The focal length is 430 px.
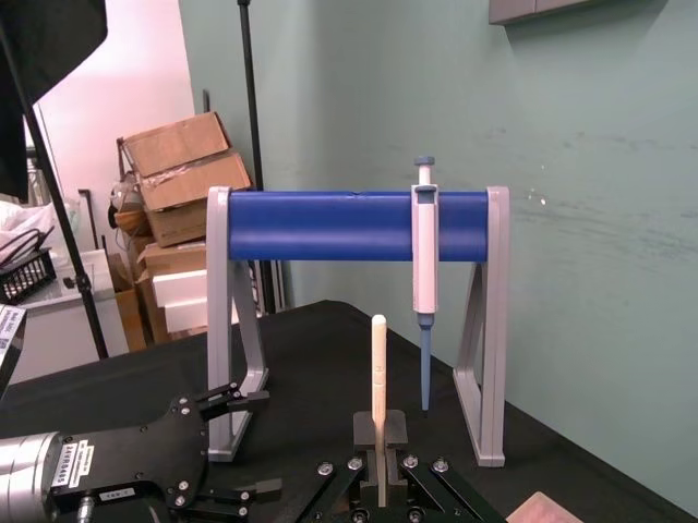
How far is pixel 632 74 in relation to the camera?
0.593m

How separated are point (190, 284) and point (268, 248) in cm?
130.0

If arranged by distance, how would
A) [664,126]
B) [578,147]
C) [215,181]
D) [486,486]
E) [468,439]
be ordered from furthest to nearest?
[215,181] → [578,147] → [664,126] → [468,439] → [486,486]

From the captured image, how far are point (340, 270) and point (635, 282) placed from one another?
0.874m

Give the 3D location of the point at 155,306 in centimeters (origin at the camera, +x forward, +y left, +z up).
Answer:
(188.9, 87.3, -16.9)

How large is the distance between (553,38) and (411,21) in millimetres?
347

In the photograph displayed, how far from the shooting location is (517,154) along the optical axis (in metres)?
0.767

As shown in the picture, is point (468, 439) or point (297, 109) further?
point (297, 109)

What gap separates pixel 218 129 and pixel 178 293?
0.657 meters

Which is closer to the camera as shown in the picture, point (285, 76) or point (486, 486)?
point (486, 486)

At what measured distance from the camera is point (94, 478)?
11.32 inches

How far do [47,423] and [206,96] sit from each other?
1968mm

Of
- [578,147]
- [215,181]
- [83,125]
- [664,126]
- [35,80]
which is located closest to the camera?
[664,126]

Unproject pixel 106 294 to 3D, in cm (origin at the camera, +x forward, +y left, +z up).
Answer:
(109.2, 63.2, -6.7)

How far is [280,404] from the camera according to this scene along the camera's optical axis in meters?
0.543

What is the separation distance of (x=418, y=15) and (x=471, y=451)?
0.844 meters

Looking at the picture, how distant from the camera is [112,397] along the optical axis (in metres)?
0.556

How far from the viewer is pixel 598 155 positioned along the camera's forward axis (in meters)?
0.652

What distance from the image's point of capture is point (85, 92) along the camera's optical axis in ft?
6.820

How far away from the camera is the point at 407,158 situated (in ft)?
3.318

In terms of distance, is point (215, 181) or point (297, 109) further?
point (215, 181)

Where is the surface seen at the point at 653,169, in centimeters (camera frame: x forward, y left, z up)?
(59.5, -42.0, 13.9)

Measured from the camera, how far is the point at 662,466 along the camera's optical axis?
2.187 feet
